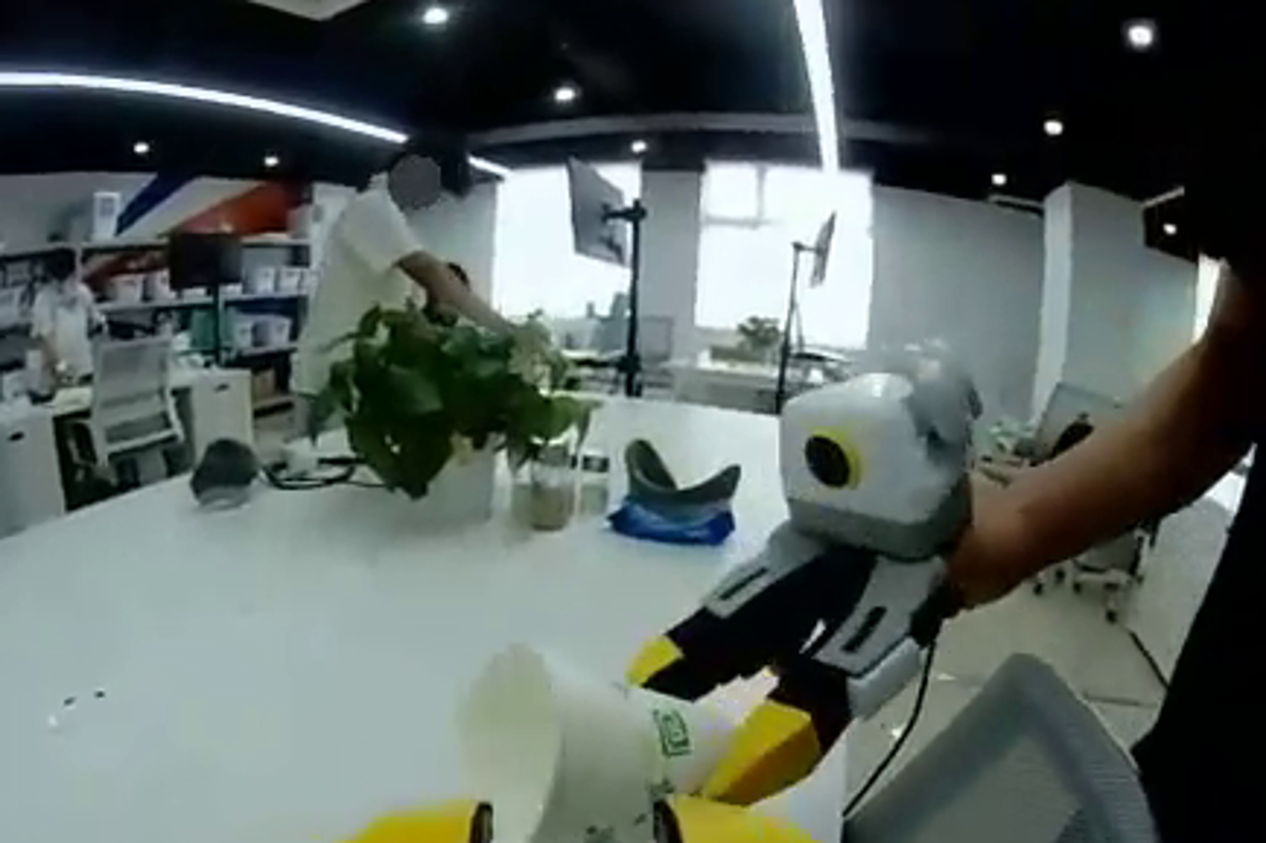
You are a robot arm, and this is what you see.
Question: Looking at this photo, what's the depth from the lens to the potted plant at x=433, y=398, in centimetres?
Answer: 76.6 cm.

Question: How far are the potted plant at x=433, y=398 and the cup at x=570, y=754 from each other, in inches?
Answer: 26.1 in.

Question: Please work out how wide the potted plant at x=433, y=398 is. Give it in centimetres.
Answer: 32.0 cm.

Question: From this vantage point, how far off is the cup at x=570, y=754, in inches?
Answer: 6.4 in.

